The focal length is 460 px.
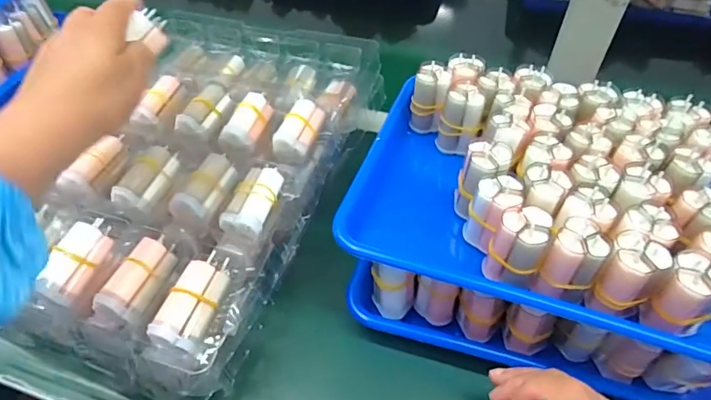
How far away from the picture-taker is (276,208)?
392 millimetres

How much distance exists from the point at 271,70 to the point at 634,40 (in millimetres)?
683

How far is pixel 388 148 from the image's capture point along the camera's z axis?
438 millimetres

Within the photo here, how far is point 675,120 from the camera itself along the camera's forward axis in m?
0.385

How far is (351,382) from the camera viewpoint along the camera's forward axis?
43.1 centimetres

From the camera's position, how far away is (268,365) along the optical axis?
1.378 feet

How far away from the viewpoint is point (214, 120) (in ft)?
1.526

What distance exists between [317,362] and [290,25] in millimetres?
787

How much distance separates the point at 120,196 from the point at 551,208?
34.6cm

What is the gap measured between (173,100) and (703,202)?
475 millimetres

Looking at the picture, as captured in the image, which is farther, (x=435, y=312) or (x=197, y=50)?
(x=197, y=50)

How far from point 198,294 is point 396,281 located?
0.523 feet

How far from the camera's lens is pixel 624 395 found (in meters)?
0.368

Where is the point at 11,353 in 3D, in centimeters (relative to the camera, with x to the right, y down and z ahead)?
(-28.2, 12.6, 37.8)

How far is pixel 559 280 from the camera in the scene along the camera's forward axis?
0.319m

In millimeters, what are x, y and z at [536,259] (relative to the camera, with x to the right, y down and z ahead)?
(124, 40, 315)

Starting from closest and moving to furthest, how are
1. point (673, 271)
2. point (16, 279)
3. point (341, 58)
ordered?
1. point (16, 279)
2. point (673, 271)
3. point (341, 58)

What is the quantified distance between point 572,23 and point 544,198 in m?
0.210

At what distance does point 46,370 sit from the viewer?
38.3 cm

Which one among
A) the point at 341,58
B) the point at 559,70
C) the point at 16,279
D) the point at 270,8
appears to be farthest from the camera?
the point at 270,8

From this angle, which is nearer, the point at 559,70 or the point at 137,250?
the point at 137,250

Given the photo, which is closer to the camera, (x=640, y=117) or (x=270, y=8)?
(x=640, y=117)

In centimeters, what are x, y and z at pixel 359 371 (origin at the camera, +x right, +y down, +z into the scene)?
(0.4, 16.0, 43.0)
